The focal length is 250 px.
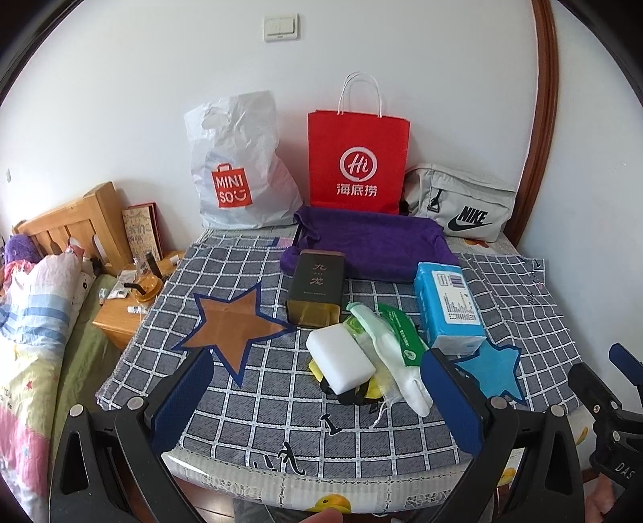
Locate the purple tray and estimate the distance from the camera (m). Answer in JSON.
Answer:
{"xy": [373, 246], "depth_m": 0.535}

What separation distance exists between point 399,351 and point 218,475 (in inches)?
10.85

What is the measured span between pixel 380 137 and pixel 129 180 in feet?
2.71

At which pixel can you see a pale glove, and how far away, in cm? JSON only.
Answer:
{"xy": [396, 362], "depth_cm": 28.4}

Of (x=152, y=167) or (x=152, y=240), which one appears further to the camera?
(x=152, y=240)

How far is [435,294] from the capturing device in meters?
0.35

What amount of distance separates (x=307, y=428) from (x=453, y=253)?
49.6 centimetres

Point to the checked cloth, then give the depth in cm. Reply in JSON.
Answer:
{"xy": [249, 406], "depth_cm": 27.9}

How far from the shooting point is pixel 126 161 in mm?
587

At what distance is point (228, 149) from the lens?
1.375 ft

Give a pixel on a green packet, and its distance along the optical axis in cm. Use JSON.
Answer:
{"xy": [402, 336], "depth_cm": 30.4}

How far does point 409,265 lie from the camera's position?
0.49 meters

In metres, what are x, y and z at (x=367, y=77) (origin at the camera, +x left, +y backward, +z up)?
(-0.126, -0.457, 0.510)

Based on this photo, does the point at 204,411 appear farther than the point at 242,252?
No

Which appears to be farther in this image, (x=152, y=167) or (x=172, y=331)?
(x=152, y=167)

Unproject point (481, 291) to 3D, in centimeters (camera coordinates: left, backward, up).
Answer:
(-33.6, -42.9, -2.3)

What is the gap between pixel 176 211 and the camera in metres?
0.73

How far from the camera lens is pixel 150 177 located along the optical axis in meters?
0.64

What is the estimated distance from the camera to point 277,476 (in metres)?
0.21

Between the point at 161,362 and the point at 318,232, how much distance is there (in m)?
0.43

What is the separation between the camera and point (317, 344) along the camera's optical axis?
289 millimetres
